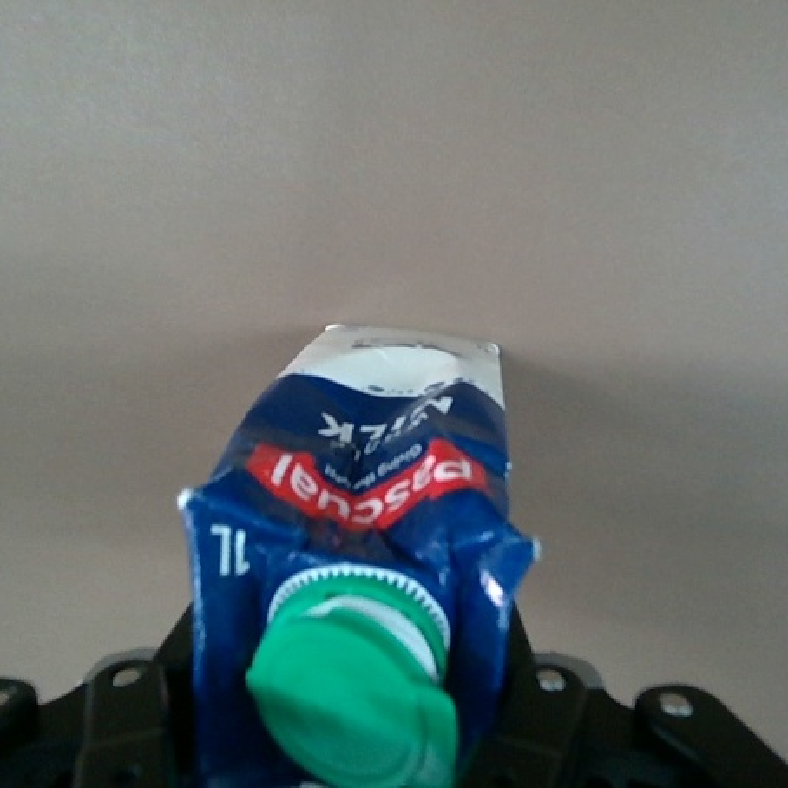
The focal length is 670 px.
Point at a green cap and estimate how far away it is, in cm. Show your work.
Position in the image: (349, 665)
Edge pixels: (247, 676), (443, 676)
Size in pixels = 443 - 247 = 196 px
Real size: about 3.0 cm
Depth = focal length * real size / size in pixels = 670 * 3.0 / 196 = 10.3 cm
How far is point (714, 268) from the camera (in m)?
0.279
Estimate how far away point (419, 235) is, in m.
0.279
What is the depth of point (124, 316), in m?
0.289
